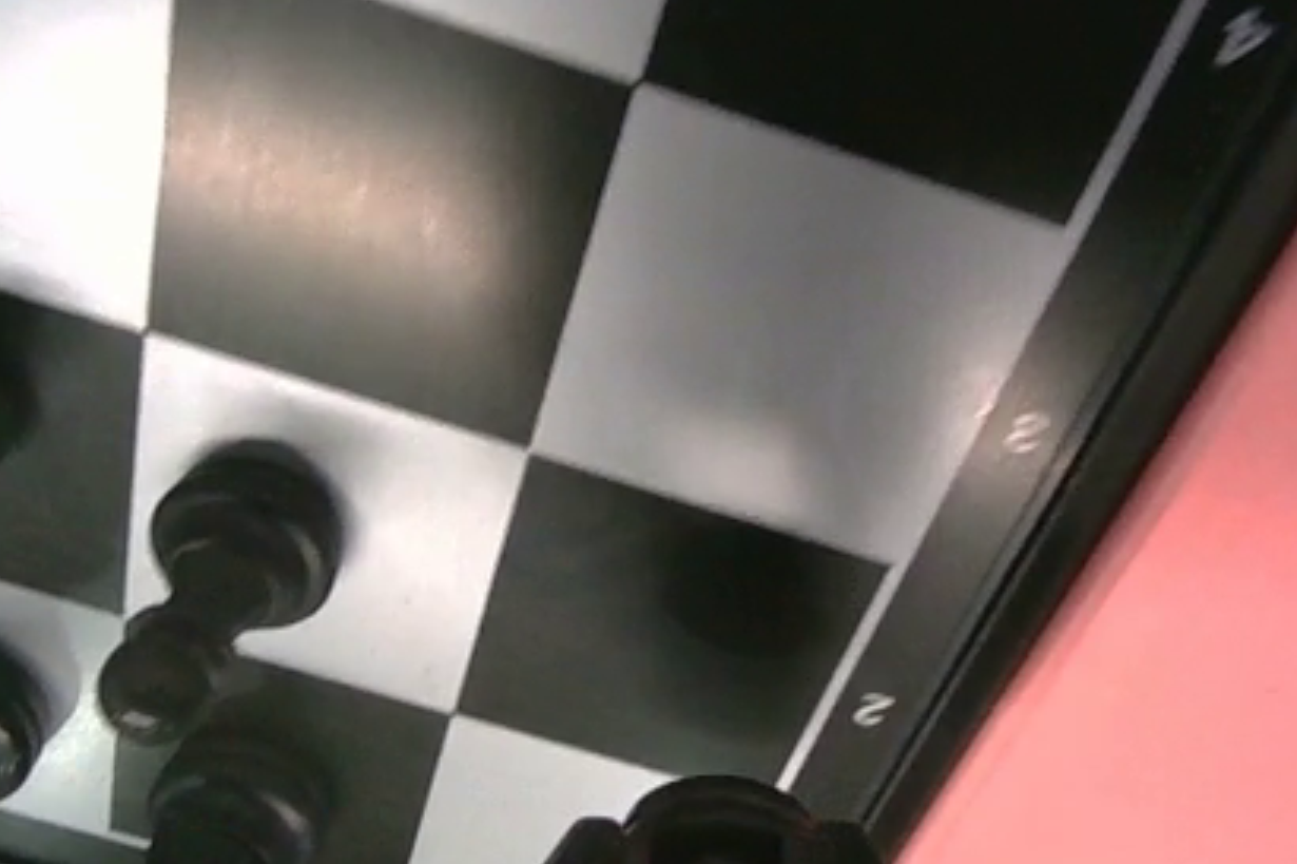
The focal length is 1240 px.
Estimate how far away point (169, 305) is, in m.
0.096
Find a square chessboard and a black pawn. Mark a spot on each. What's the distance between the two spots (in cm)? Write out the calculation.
Square chessboard: pixel (593, 118), depth ≈ 8.5 cm
Black pawn: pixel (248, 533), depth ≈ 10.0 cm
Offset in the image plane ≈ 4.2 cm
Depth offset = 10.0 − 8.5 = 1.5 cm
Straight-line distance = √(offset in the image plane² + depth offset²) = √(4.2² + 1.5²) = 4.5 cm
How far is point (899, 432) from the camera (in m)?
0.097
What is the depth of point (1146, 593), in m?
0.119
